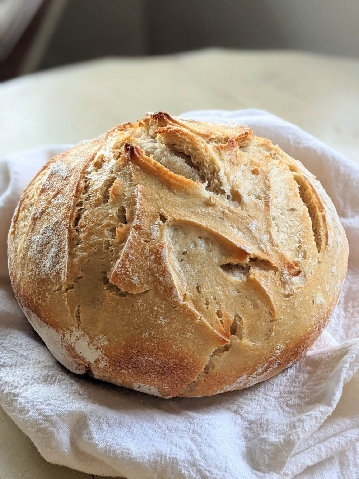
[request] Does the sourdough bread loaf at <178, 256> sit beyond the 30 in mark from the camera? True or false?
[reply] False.
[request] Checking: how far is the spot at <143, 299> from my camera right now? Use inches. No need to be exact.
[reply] Approximately 17 in.
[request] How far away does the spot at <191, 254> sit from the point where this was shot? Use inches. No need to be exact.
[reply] Approximately 18 in.
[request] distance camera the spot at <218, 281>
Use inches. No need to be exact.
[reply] Approximately 18 in.
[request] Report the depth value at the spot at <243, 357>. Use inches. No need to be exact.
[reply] Approximately 18 in.
